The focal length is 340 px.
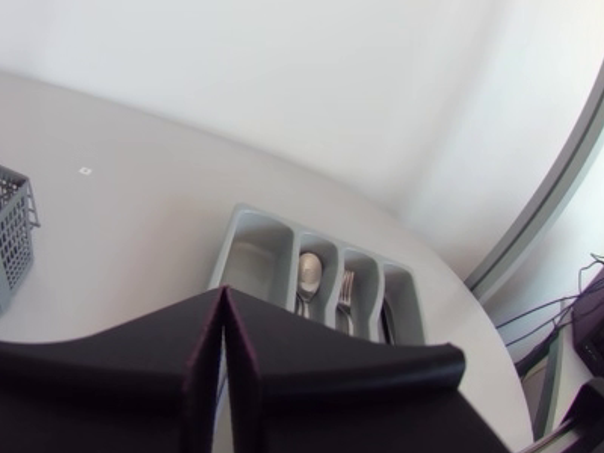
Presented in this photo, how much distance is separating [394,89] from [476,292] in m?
0.46

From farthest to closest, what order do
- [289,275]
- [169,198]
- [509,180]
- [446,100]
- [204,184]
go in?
[509,180]
[446,100]
[204,184]
[169,198]
[289,275]

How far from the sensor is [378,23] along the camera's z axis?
22.68 inches

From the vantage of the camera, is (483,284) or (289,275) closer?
(289,275)

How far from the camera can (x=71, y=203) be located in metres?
0.39

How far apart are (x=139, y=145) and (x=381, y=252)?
0.48 meters

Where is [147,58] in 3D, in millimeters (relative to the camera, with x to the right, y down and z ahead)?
(-308, -352, 597)

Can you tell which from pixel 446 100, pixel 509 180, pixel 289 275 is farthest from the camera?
pixel 509 180

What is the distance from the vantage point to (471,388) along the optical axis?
451 millimetres

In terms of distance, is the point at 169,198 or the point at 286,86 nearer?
the point at 169,198

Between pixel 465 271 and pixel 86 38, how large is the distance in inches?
46.61

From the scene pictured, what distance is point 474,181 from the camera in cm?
79.1

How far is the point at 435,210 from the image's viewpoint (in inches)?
33.17

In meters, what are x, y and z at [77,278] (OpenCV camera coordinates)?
(-0.241, 0.062, 0.315)

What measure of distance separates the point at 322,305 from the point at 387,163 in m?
0.45

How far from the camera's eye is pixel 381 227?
694 mm

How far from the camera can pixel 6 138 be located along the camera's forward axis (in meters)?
0.41

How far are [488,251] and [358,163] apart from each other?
1.694 feet

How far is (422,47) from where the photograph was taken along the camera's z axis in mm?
604

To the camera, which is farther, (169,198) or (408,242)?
(408,242)

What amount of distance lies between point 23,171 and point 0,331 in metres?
0.28

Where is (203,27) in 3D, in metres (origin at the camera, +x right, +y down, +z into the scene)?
(-0.178, -0.389, 0.571)

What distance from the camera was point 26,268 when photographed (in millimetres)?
276
